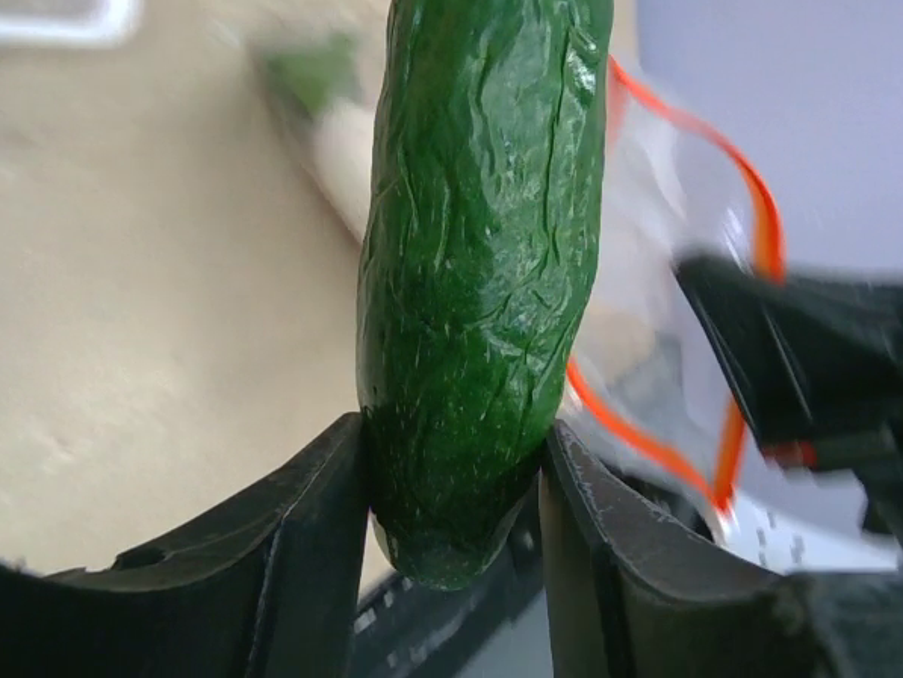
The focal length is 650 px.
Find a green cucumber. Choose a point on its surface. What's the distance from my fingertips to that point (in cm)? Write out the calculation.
Where the fingertips would meet: at (457, 425), depth ≈ 14.8 cm
Green cucumber: at (484, 224), depth ≈ 10.6 cm
Forward = object depth - fingertip depth = 10.6 - 14.8 = -4.2 cm
Right of the fingertips ≈ 0.7 cm
Down from the fingertips ≈ -3.9 cm
Total distance = sqrt(forward^2 + right^2 + down^2) = sqrt((-4.2)^2 + 0.7^2 + (-3.9)^2) = 5.8 cm
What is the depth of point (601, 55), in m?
0.106
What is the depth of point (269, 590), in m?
0.068
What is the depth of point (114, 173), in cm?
29.5
